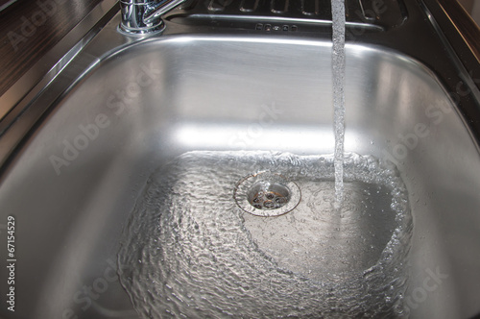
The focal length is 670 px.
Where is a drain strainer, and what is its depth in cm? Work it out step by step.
Pixel: (266, 194)
Edge pixels: (233, 192), (300, 196)
Apparent size = √((300 − 233)² + (196 − 192)²) = 67 px
Physical size ≈ 7.2 cm
Distance from the camera = focal length × physical size ÷ apparent size = 670 × 7.2 ÷ 67 = 72.0 cm
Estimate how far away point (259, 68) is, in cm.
73.7
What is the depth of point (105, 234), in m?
0.657
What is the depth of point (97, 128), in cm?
67.5
